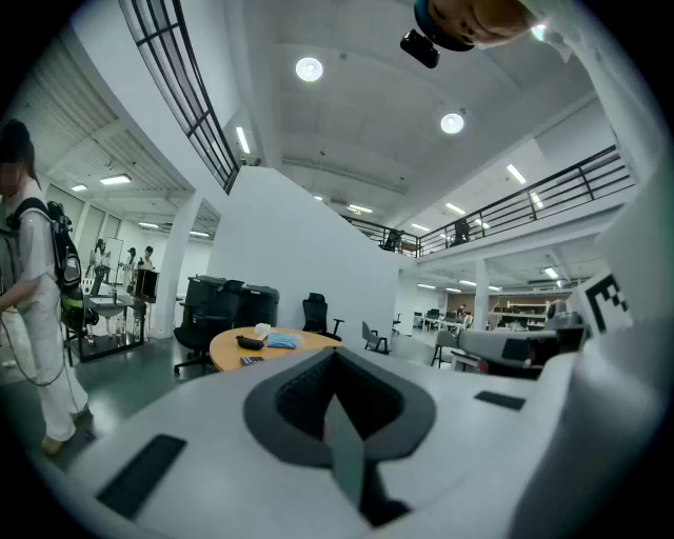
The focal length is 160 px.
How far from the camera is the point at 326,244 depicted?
3104 mm

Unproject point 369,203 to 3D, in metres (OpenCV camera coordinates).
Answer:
(1.719, -3.272, 7.460)

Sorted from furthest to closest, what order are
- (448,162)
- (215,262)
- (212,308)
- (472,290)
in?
(472,290) → (448,162) → (215,262) → (212,308)

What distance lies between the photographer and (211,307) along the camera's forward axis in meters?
1.778

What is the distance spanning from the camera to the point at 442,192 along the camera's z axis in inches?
171.75

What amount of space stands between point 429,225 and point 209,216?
8969mm

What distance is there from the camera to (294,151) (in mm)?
5124

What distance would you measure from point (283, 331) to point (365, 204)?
7.585 meters

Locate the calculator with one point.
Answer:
(252, 361)

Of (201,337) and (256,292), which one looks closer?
(201,337)

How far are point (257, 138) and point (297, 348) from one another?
5173 mm

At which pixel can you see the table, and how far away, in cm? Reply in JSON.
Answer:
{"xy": [226, 350], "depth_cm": 72.9}

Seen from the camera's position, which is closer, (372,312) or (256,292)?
(256,292)

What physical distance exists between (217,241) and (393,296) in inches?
148.81

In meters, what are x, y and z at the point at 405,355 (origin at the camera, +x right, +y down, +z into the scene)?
(1.763, 2.121, 3.451)

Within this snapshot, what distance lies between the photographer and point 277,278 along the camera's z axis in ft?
9.279

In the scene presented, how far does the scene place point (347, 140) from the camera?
14.672ft

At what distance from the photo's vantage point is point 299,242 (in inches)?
117.69

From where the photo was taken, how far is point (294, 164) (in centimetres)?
558.4
